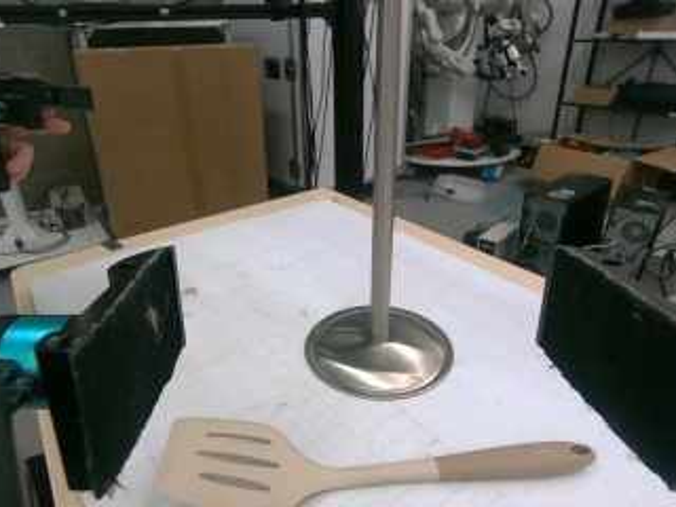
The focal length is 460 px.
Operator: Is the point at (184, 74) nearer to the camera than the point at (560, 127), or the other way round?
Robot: the point at (184, 74)
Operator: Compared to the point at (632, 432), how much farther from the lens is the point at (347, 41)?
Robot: around 1.11m
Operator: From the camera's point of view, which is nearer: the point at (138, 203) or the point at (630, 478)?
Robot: the point at (630, 478)
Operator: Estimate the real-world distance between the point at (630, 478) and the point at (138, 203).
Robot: around 2.03m
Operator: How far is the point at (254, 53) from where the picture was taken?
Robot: around 1.97m
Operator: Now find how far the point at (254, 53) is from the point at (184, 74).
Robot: around 0.32m
